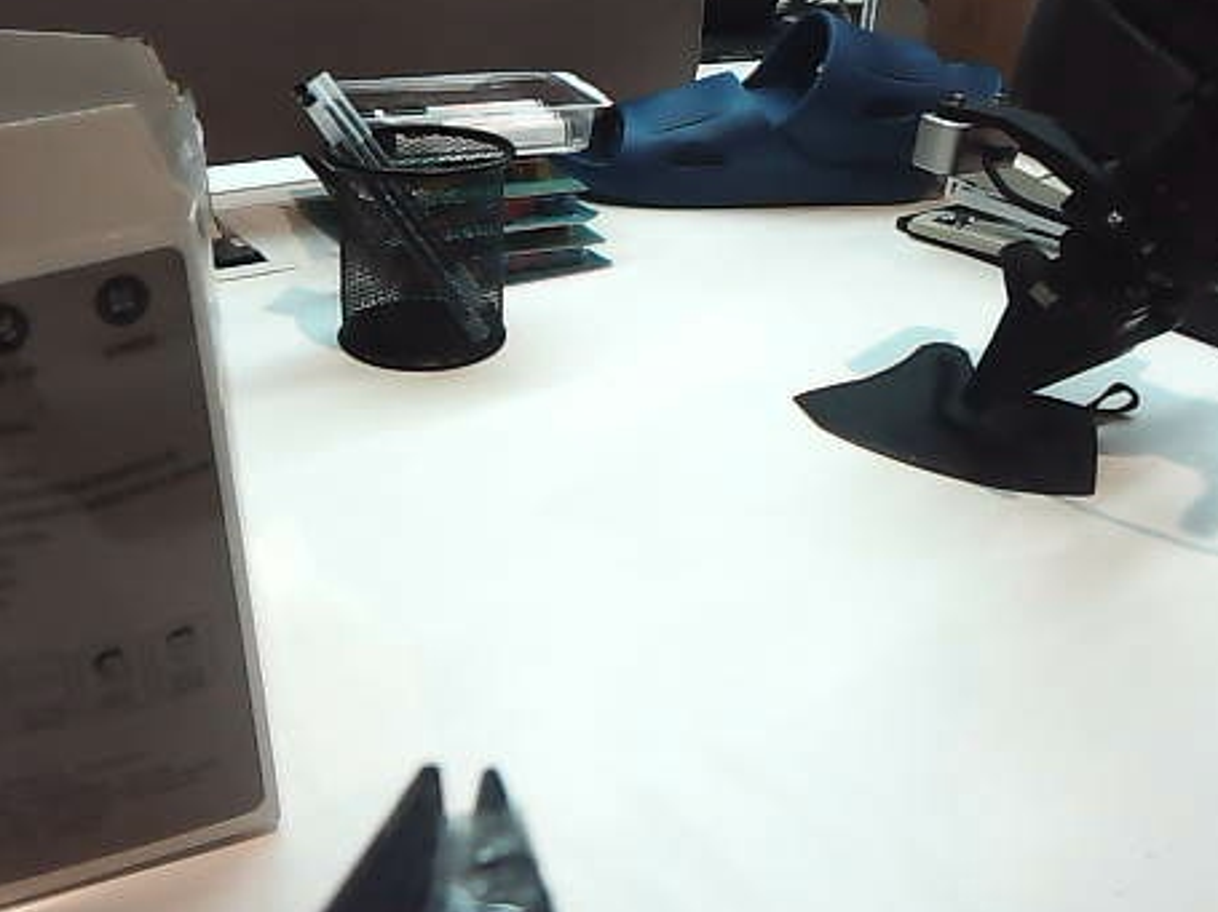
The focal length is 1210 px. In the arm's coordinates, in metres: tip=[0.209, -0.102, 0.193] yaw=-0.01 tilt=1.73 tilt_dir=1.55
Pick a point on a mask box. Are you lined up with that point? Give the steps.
Mask box: pixel (14, 538)
Where the gripper would land if lowered vertically: below the picture
Error right in the picture ≈ -0.109 m
Error up in the picture ≈ 0.147 m
Picture right, in the arm's axes = (cos(yaw), sin(yaw)) = (cos(-0.01), sin(-0.01)) = (1.000, -0.010)
Picture up, in the arm's axes = (-sin(yaw), cos(yaw)) = (0.010, 1.000)
Move = error right × picture right + error up × picture up = -0.109 × (1.000, -0.010) + 0.147 × (0.010, 1.000) = (-0.108, 0.148) m
Goal = tip + move = (0.209, -0.102) + (-0.108, 0.148) = (0.101, 0.046) m
Length of the move = √((-0.108)² + 0.148²) = 0.183 m
Lined up (within 0.02 m)? 0.183 ≥ 0.02, so no
